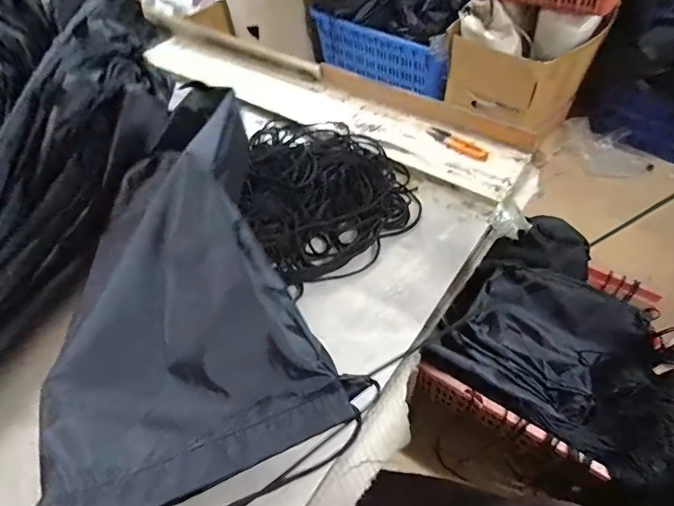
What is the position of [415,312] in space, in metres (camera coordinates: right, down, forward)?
(0.087, 0.065, 0.468)

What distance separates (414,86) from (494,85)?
1.115 ft

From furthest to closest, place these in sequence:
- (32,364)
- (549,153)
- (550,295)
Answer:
(549,153) → (550,295) → (32,364)

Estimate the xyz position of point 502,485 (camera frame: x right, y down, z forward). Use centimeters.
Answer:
(37.3, 52.1, 95.0)

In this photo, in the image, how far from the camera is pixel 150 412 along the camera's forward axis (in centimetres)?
35.0

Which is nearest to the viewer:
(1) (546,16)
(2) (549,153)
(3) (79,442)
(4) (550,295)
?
(3) (79,442)

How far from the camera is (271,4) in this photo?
1606mm

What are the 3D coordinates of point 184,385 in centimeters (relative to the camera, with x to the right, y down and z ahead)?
(-12.2, 10.7, 35.4)

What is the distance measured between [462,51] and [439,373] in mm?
1008

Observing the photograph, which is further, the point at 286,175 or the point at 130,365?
the point at 286,175

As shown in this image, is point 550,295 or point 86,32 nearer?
point 86,32

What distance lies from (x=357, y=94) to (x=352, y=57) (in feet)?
3.60

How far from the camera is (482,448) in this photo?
0.97 meters

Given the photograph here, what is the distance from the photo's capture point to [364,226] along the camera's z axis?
536 millimetres

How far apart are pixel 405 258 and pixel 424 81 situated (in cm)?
123.0

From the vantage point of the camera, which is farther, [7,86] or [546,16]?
[546,16]

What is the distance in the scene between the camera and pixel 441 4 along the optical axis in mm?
1511

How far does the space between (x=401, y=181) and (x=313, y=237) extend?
147mm

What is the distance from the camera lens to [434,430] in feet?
3.30

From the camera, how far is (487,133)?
60.4cm

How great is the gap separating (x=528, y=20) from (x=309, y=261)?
49.94 inches

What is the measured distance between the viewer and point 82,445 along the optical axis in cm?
34.6

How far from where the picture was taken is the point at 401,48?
1496 mm
